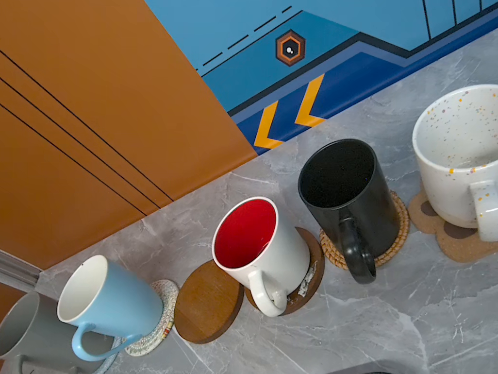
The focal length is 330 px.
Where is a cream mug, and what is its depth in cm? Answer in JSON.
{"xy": [474, 133], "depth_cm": 31.9}
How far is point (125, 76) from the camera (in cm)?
47.8
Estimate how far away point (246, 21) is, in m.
0.444
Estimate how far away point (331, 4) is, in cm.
44.0
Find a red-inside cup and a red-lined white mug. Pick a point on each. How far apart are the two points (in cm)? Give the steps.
Red-inside cup: at (247, 227), depth ~ 38.1 cm
Red-lined white mug: at (273, 273), depth ~ 33.7 cm
Offset in the image plane ~ 5.6 cm
Depth offset = 38.1 - 33.7 = 4.4 cm
Straight-line distance = sqrt(offset in the image plane**2 + depth offset**2) = sqrt(5.6**2 + 4.4**2) = 7.1 cm
